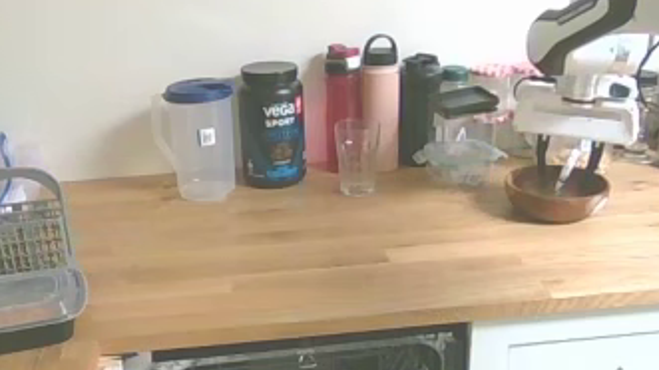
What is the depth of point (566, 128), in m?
1.324
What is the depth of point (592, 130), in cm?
131.0
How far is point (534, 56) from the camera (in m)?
1.178
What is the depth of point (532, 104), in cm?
133.3
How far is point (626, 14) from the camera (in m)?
0.993
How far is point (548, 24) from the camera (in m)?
1.147
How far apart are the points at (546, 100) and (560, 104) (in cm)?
2.3
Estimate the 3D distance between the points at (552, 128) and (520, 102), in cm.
6.8
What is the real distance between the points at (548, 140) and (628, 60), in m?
0.222
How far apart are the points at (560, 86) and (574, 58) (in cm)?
15.2
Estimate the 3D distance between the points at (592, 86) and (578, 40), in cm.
20.4
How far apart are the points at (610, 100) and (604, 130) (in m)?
0.054
